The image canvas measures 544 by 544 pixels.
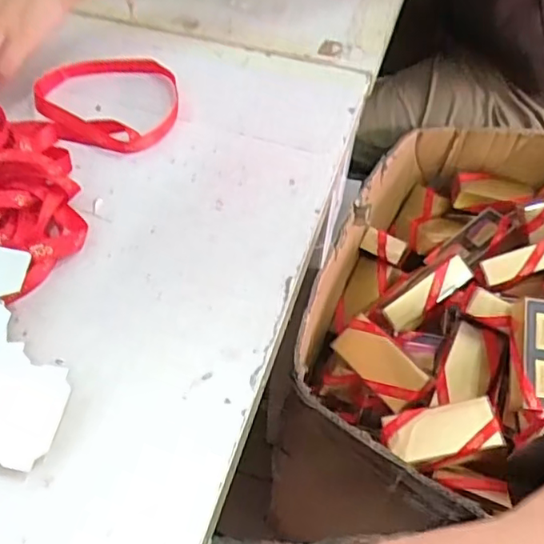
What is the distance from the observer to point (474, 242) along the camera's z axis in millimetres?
786

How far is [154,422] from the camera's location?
29.8 centimetres

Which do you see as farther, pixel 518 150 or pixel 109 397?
pixel 518 150

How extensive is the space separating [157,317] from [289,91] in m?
0.240

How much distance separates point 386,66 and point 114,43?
552 mm

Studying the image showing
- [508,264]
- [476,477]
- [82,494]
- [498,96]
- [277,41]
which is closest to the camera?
[82,494]

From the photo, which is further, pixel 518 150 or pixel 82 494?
pixel 518 150

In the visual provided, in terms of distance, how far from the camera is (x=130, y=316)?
1.107 ft

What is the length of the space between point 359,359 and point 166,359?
1.343ft

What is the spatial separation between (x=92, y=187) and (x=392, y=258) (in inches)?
19.84

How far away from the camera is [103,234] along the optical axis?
37.9cm

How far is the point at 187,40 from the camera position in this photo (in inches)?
20.84

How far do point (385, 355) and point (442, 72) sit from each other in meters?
0.423

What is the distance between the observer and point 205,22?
0.551 meters

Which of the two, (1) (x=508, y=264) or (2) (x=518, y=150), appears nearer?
(1) (x=508, y=264)

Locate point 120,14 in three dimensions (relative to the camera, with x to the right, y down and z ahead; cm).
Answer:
(-14.0, -23.7, 53.5)

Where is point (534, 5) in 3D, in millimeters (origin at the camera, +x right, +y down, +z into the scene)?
(314, -320, 695)

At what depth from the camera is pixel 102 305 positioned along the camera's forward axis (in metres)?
0.343

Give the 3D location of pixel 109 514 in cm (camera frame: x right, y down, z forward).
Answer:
(-7.6, 11.3, 27.2)

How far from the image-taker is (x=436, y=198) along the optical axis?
34.51 inches

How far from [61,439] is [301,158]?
25.4cm

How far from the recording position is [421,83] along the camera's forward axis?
32.25 inches

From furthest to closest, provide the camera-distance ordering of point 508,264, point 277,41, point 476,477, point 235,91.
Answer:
point 508,264
point 476,477
point 277,41
point 235,91
